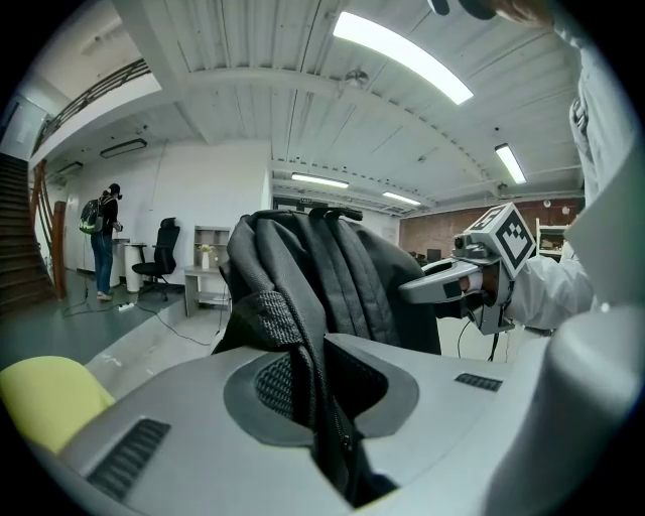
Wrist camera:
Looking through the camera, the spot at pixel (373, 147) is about 219 centimeters away.
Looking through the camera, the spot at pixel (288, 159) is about 281 centimeters away.
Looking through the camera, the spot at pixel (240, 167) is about 201 centimeters away.
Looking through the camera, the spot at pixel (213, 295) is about 195 centimeters away.
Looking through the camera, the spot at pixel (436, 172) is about 252 centimeters away.
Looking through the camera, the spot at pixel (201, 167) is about 183 centimeters away.
